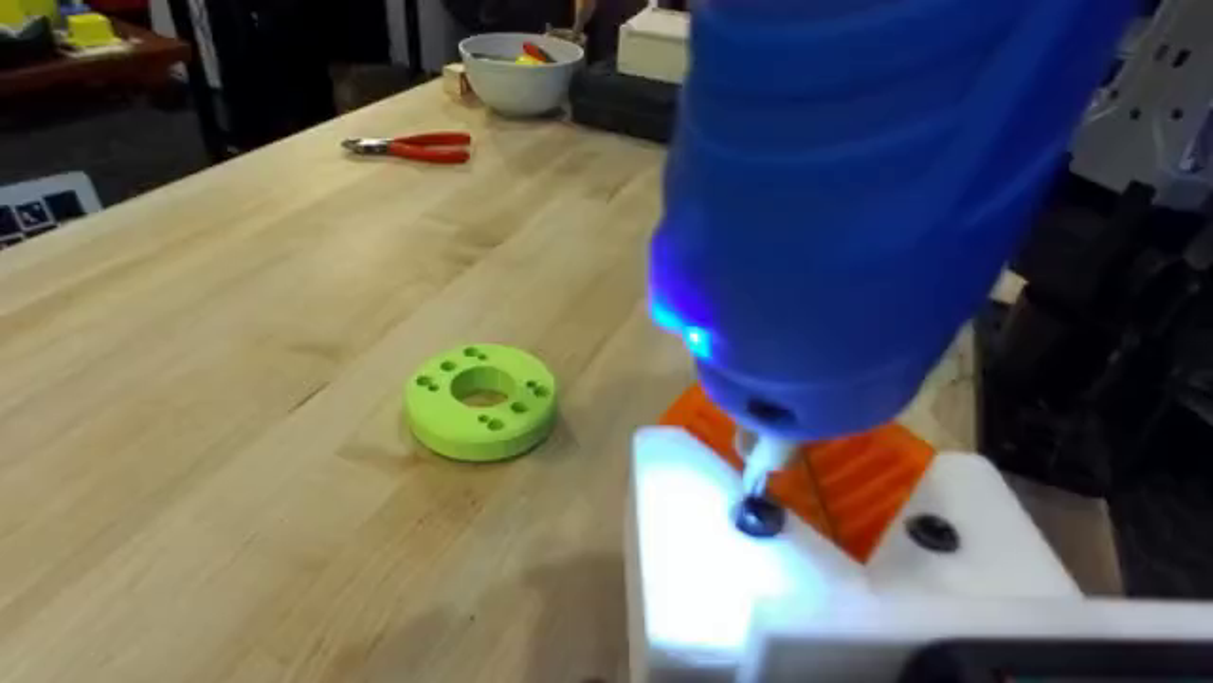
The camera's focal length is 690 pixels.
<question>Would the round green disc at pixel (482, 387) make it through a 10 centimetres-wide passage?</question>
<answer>yes</answer>
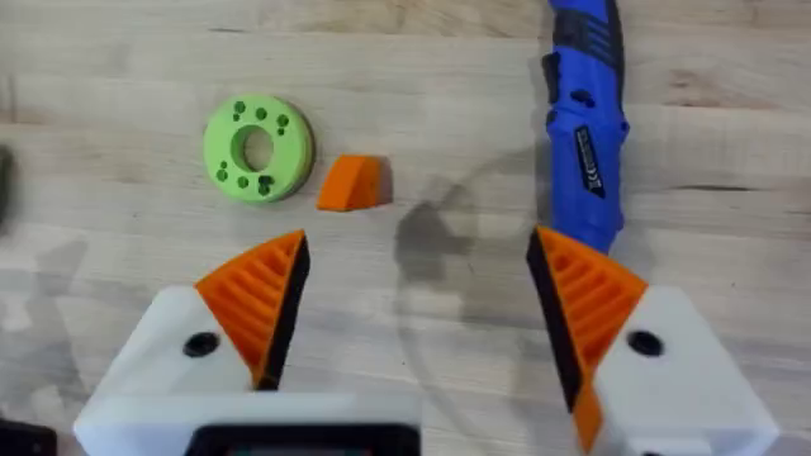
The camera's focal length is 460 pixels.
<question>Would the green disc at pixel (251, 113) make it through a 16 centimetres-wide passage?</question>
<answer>yes</answer>
